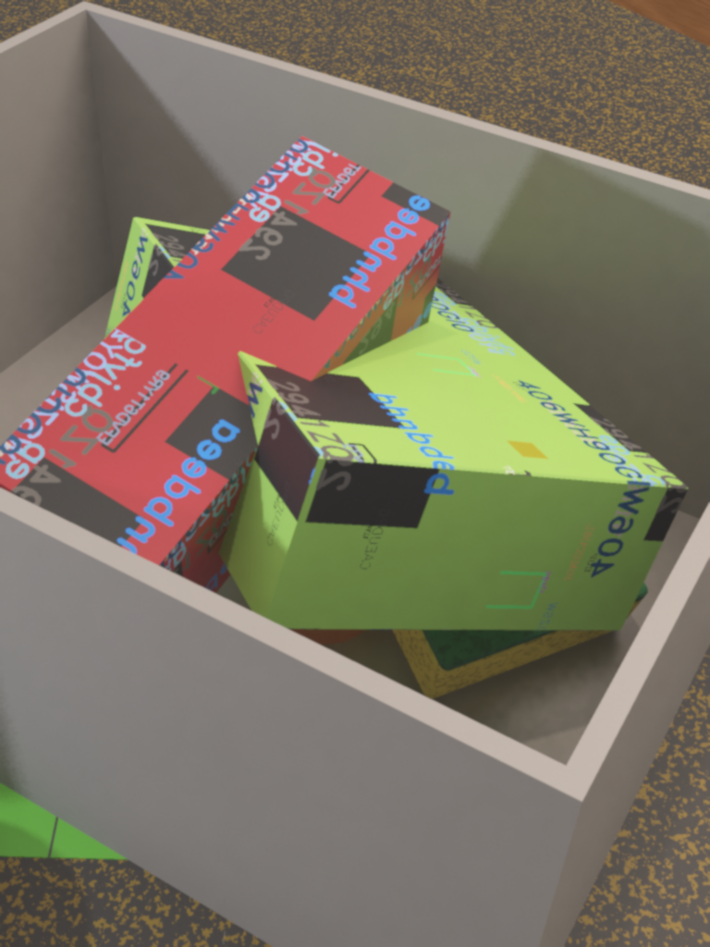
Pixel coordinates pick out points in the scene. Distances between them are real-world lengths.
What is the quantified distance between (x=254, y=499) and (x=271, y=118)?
0.269 m

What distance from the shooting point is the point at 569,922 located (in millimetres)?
428

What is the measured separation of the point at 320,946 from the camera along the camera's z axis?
1.384 feet

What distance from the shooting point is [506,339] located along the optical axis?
0.534 meters

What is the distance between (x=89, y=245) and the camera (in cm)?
69.7

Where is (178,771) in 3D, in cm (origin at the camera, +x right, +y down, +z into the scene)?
(-5.7, 9.7, 39.9)

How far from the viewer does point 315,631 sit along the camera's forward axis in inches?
21.09

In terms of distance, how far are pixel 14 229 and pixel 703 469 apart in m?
0.368

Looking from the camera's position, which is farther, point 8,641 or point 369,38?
point 369,38

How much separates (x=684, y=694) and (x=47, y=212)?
1.326ft

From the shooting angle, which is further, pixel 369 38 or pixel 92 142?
pixel 369 38

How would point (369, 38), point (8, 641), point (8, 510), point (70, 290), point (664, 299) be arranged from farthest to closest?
point (369, 38), point (70, 290), point (664, 299), point (8, 641), point (8, 510)

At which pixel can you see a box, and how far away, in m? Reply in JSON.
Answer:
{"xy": [430, 482], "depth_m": 0.389}

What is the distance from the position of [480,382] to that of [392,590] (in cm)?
10.5

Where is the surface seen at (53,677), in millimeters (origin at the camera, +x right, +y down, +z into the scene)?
(-100, 67, 407)

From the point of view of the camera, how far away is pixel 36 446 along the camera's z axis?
0.397m

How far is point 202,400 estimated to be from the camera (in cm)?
41.1

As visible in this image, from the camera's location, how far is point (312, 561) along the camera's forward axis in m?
0.386
